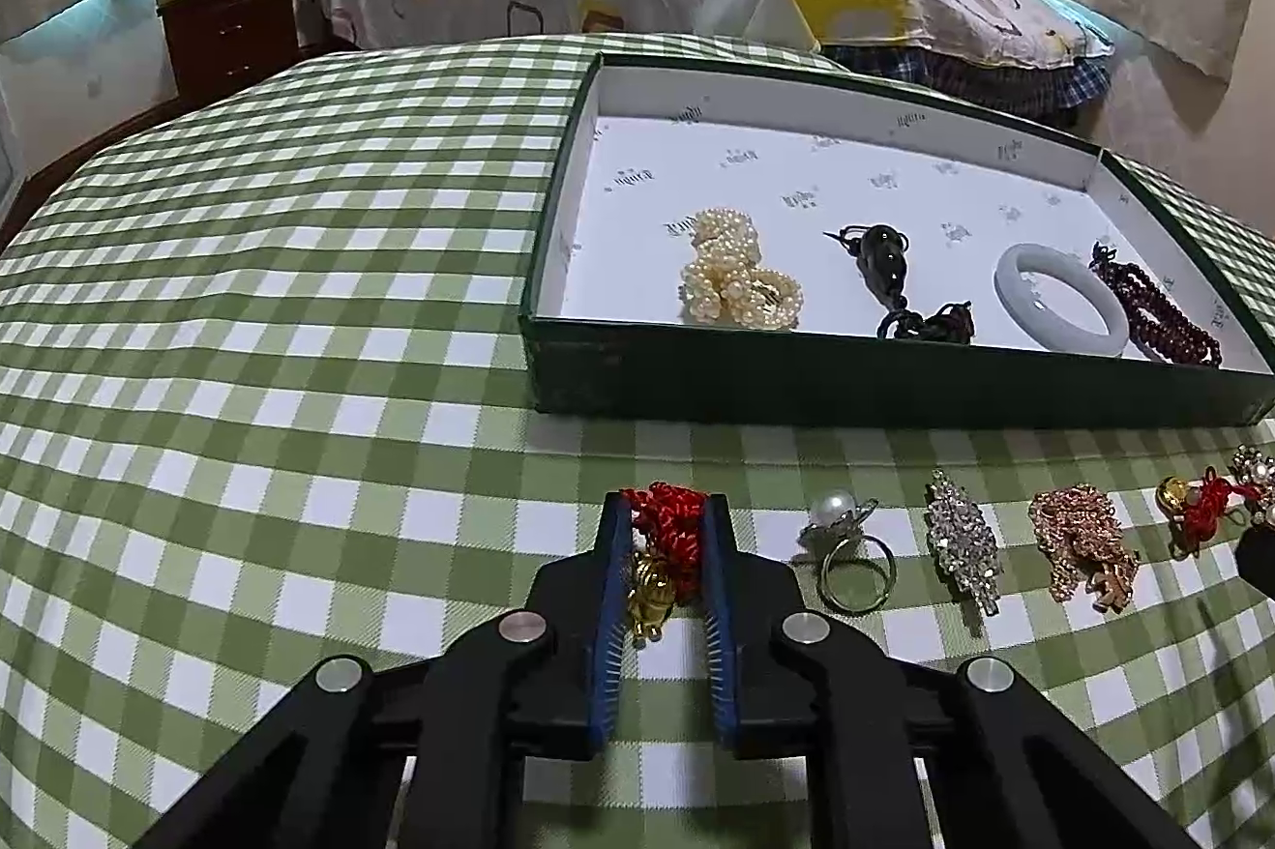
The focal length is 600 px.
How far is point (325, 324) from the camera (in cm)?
17.7
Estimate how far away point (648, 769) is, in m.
0.100
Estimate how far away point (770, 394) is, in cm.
15.4
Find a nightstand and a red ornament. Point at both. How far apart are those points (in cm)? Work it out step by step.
Nightstand: at (233, 33), depth ~ 128.1 cm
Red ornament: at (668, 512), depth ~ 13.0 cm
Gap in the image plane ~ 174.2 cm
Depth gap = 128.1 - 13.0 = 115.1 cm
Total distance = sqrt(gap in the image plane**2 + depth gap**2) = sqrt(174.2**2 + 115.1**2) = 208.8 cm
